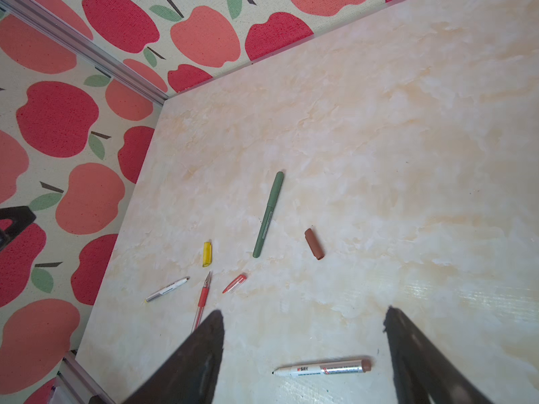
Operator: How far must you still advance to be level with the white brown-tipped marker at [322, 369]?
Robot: Counting only the direction the gripper points, the white brown-tipped marker at [322, 369] is ahead of the jaw tips by 88 millimetres.
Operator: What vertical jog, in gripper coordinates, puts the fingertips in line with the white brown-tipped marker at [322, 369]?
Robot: For the arm to point straight at the white brown-tipped marker at [322, 369], its up/down shift in the gripper's own frame is 200 millimetres down.
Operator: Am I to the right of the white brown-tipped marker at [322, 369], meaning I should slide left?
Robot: no
